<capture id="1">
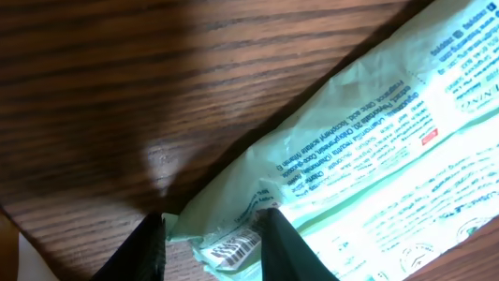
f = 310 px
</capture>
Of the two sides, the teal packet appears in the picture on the right.
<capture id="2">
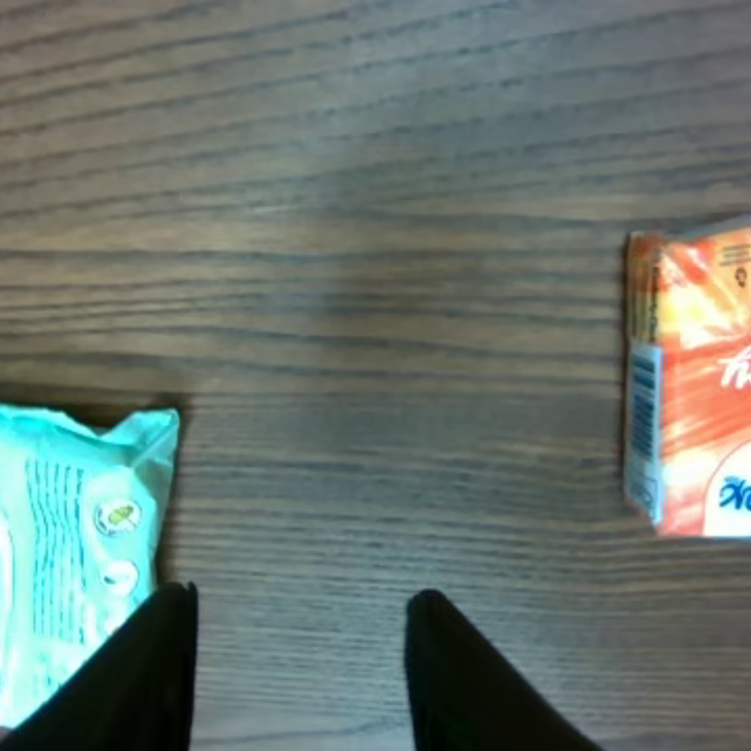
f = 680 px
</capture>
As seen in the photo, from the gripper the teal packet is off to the left.
